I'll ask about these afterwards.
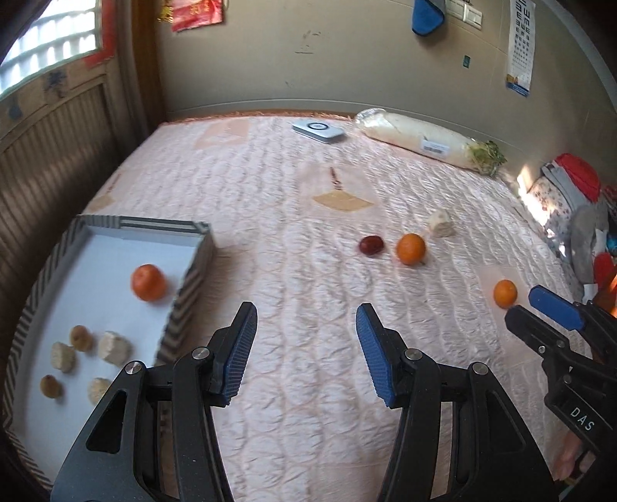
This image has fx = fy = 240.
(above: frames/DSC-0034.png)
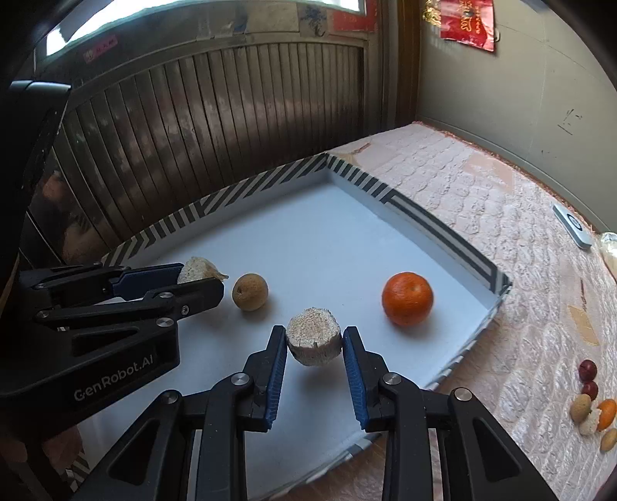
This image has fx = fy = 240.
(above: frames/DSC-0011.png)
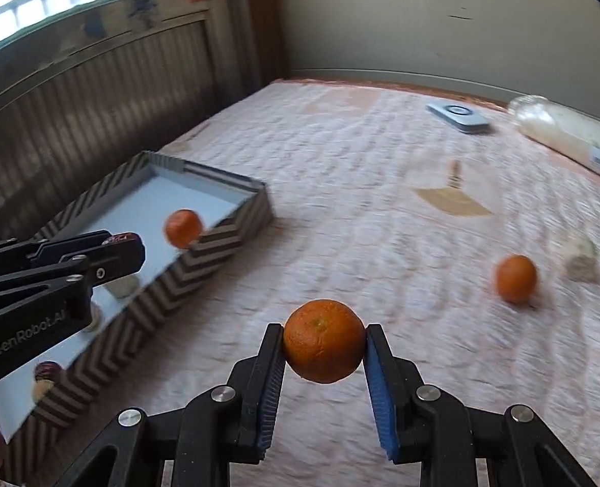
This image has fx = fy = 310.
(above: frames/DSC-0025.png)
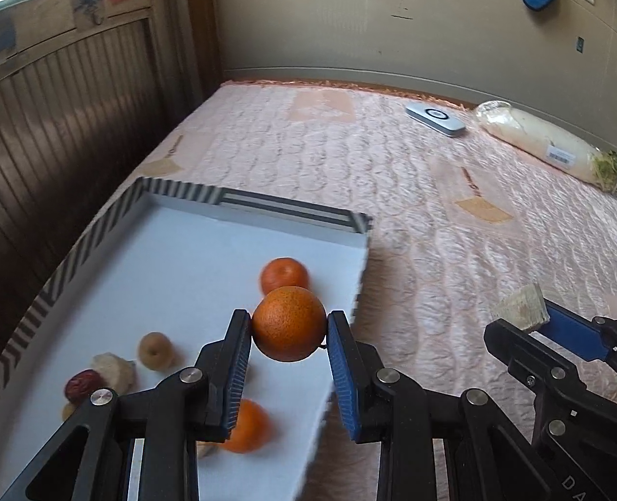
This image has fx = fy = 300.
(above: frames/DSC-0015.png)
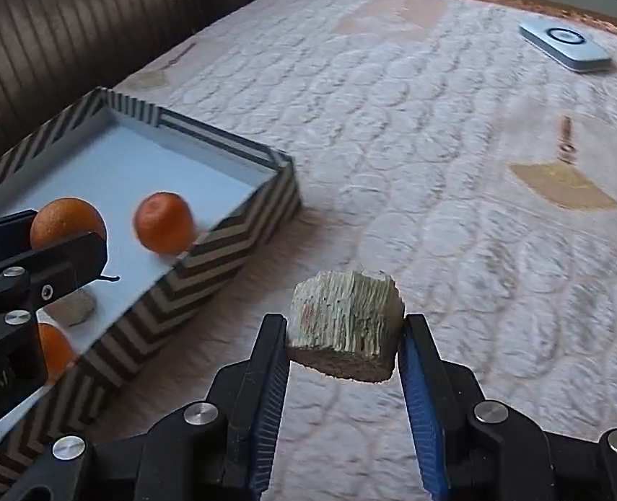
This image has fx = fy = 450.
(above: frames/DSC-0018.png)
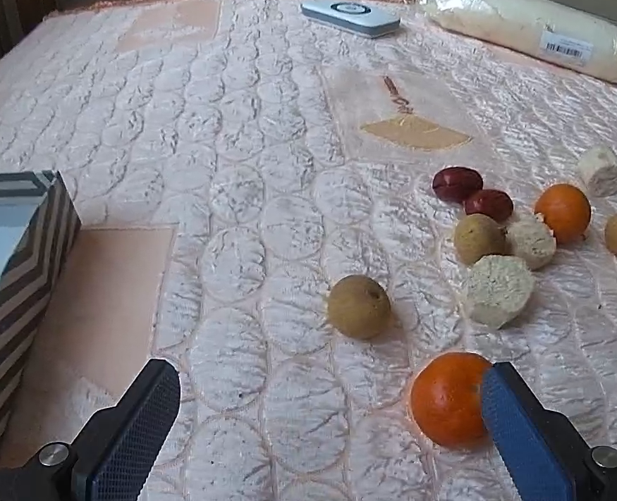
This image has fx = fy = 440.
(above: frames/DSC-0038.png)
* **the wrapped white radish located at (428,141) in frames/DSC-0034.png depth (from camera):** 37.2 cm.
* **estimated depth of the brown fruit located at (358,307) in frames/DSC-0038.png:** 15.8 cm.
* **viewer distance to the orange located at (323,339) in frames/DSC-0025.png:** 10.3 cm.
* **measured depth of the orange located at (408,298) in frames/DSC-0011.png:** 13.1 cm.
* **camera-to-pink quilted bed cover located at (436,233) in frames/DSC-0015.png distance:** 26.7 cm.
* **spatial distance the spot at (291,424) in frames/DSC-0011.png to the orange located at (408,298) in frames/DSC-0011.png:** 9.9 cm.
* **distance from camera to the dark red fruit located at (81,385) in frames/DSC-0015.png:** 12.6 cm.
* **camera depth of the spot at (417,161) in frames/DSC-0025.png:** 32.2 cm.
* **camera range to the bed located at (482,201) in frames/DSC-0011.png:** 24.2 cm.
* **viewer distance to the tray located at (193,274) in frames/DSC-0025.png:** 21.6 cm.
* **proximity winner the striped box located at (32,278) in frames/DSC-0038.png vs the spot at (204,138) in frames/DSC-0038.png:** The striped box located at (32,278) in frames/DSC-0038.png.
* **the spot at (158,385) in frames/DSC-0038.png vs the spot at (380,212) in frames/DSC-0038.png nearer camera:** The spot at (158,385) in frames/DSC-0038.png.
